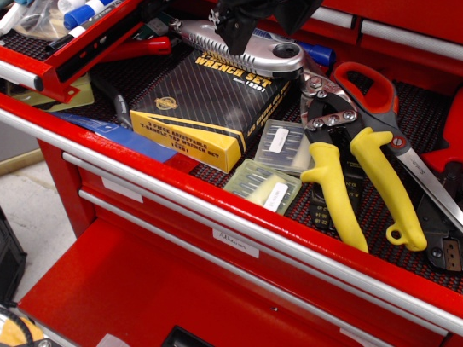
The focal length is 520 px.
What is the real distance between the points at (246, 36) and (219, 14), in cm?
2.7
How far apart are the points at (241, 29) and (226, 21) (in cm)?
1.1
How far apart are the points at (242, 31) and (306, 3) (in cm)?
6.5
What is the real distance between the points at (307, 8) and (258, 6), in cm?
4.9
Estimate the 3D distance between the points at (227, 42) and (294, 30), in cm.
5.8
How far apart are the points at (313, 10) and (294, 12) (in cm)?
1.7
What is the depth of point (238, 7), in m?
0.33
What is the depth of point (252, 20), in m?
0.33
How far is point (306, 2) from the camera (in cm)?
36.9
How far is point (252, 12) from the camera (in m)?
0.34
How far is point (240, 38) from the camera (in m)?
0.34
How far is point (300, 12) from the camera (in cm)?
38.0
